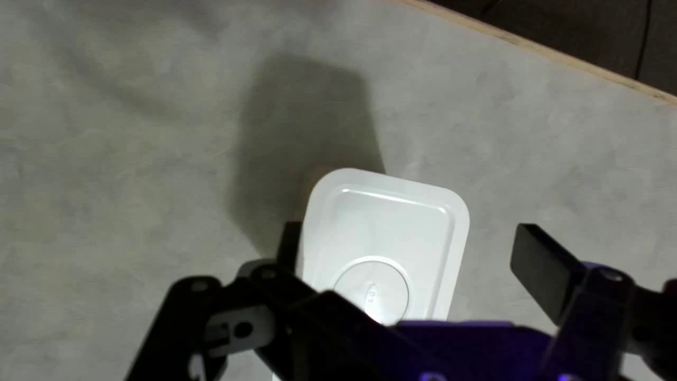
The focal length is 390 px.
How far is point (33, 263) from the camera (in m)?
0.374
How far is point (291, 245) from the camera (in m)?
0.134
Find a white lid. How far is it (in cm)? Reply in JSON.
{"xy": [386, 224], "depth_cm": 24.0}
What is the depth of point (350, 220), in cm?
23.7
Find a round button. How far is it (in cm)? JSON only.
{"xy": [370, 284], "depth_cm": 24.3}
